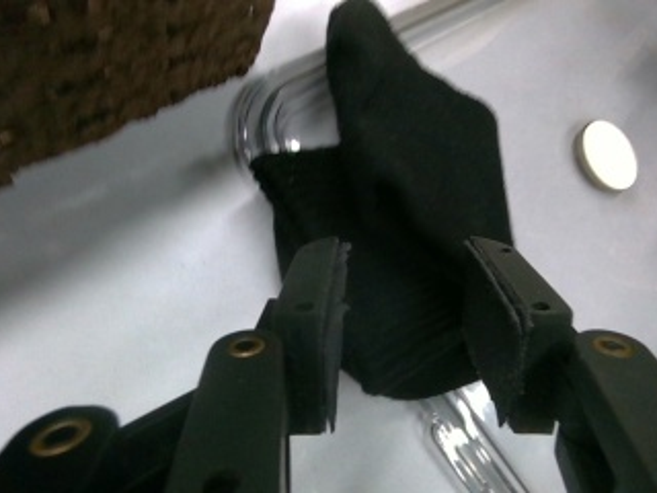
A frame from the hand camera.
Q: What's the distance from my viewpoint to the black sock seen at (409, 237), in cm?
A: 12.5 centimeters.
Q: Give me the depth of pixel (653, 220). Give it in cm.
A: 20.9 centimeters.
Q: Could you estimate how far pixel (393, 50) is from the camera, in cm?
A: 15.0 centimeters.
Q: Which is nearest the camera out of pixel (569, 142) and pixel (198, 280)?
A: Pixel (198, 280).
